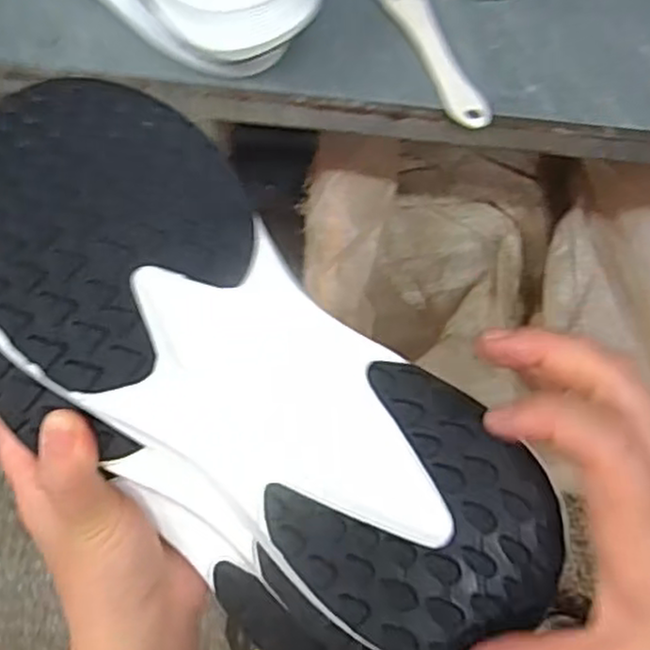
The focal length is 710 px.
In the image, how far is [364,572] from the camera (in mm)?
242

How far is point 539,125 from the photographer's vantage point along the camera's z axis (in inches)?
18.76

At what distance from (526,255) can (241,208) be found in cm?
93.6

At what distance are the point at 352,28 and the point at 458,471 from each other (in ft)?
1.144

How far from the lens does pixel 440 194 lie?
1.111m

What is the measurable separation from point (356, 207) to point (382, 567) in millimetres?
627

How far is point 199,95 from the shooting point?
1.555 ft

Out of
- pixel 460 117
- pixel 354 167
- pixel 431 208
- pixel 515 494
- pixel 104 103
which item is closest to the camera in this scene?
pixel 515 494

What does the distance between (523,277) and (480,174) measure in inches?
7.66

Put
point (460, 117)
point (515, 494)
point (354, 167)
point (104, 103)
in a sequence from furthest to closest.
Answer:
point (354, 167) → point (460, 117) → point (104, 103) → point (515, 494)

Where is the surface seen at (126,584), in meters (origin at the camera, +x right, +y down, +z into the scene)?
(-0.081, 0.105, 0.290)

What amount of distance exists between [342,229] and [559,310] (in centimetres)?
33.3

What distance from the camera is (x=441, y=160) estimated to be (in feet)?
3.465

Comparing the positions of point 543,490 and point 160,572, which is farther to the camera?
point 160,572

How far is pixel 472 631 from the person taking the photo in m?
0.243

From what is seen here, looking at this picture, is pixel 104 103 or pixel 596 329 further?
pixel 596 329

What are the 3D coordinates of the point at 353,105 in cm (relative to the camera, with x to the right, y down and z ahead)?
(1.9, -14.7, 47.6)

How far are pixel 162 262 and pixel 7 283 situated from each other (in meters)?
0.057

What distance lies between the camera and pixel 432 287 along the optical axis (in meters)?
1.162

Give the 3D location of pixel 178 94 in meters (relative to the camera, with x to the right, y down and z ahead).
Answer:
(-0.099, -0.156, 0.474)

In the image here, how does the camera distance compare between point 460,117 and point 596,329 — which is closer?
point 460,117

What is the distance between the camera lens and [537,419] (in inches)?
8.79

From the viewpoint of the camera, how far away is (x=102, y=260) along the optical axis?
0.863 feet
